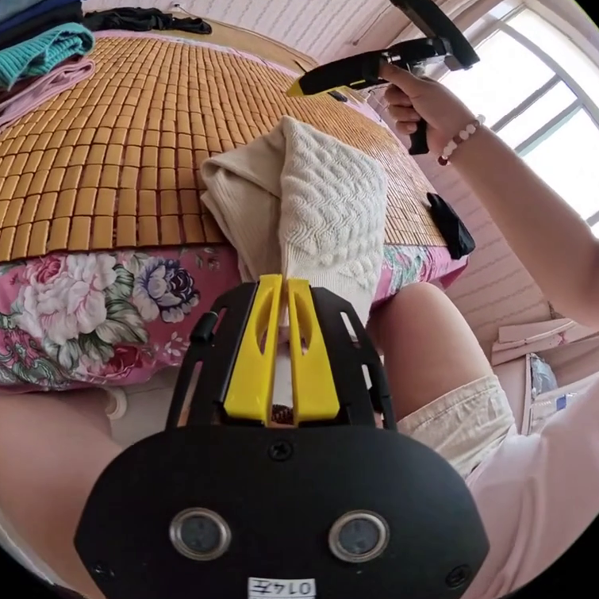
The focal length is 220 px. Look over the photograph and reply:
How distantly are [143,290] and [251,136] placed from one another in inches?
17.95

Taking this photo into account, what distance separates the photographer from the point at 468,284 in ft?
6.192

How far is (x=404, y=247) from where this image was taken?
0.659 m

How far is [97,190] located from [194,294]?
219mm

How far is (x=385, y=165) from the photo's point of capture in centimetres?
92.2

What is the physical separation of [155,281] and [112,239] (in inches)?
3.24

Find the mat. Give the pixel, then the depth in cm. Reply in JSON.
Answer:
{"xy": [121, 133], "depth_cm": 24.7}

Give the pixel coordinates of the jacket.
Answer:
(301, 205)

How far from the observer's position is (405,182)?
3.150 feet

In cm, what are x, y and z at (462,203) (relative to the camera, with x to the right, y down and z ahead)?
(162.0, -89.0, 172.2)

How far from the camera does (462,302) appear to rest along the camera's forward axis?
77.81 inches

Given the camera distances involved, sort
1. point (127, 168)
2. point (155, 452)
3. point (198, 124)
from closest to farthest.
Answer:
point (155, 452) → point (127, 168) → point (198, 124)

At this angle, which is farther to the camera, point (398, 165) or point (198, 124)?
point (398, 165)

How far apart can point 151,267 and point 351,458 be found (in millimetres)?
291

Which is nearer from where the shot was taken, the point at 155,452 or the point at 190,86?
the point at 155,452

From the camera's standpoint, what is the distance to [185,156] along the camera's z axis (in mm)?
316

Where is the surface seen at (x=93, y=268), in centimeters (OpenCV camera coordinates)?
(-24.8, -3.0, 19.7)

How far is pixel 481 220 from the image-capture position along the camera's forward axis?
64.03 inches

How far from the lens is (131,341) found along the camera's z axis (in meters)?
0.223
